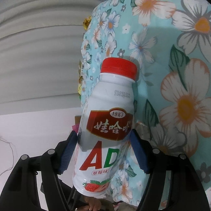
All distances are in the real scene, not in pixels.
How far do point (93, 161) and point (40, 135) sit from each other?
1.508 metres

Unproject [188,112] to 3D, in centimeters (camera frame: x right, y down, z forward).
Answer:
(6.2, 0.5, 5.5)

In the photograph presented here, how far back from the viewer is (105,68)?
0.097 meters

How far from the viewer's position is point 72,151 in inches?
3.69

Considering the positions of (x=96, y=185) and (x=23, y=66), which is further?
(x=23, y=66)

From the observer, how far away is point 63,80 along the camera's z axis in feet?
3.754

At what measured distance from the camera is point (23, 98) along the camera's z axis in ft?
3.336

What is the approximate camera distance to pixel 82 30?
802 mm

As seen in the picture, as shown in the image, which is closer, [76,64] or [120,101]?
[120,101]

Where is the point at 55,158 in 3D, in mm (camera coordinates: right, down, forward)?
(-41, 44, 66)

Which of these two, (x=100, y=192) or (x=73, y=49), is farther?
(x=73, y=49)

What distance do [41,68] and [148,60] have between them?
3.892ft

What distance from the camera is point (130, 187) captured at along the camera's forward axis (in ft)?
0.398

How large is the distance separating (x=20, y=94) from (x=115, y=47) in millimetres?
1422

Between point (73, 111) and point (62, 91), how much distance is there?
314 millimetres

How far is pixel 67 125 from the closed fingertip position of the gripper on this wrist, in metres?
1.355

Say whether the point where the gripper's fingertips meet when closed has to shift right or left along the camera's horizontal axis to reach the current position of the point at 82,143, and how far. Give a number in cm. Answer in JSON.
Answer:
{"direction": "left", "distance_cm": 2.3}

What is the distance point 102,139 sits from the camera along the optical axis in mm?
92

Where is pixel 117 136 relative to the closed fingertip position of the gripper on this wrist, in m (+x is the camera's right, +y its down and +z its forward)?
(0.014, -0.008, -0.035)

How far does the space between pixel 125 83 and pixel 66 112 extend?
4.189 ft

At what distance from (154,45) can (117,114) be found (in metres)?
0.077

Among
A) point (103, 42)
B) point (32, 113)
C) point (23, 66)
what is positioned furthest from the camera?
point (32, 113)

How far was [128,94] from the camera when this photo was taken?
0.320 feet

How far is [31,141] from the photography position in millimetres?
1155

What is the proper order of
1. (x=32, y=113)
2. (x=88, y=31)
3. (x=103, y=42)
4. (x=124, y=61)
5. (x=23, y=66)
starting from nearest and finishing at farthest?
(x=124, y=61), (x=103, y=42), (x=88, y=31), (x=23, y=66), (x=32, y=113)

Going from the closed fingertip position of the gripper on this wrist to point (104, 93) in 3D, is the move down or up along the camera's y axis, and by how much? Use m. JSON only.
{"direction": "up", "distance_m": 0.050}

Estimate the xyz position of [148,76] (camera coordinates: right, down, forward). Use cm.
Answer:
(4.3, -2.9, 9.1)
